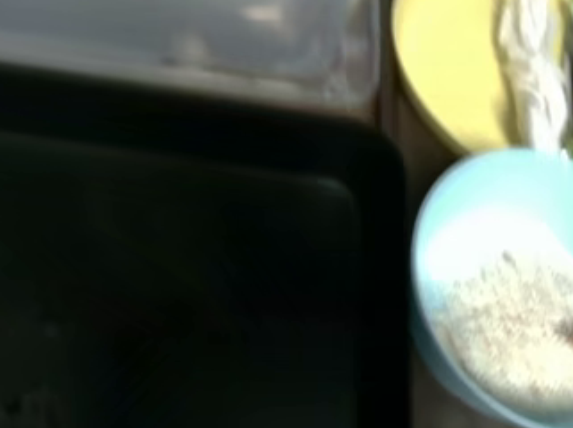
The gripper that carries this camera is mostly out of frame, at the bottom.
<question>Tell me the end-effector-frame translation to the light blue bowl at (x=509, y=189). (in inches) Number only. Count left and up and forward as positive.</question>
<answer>-3.5, -1.6, 6.9</answer>
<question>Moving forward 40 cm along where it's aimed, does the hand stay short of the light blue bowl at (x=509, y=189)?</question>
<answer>no</answer>
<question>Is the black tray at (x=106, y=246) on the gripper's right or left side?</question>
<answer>left</answer>
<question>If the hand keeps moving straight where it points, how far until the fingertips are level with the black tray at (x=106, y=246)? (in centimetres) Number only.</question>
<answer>14.1</answer>
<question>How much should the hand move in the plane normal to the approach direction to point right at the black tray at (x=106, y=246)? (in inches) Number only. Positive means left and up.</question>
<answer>3.6, -2.1</answer>
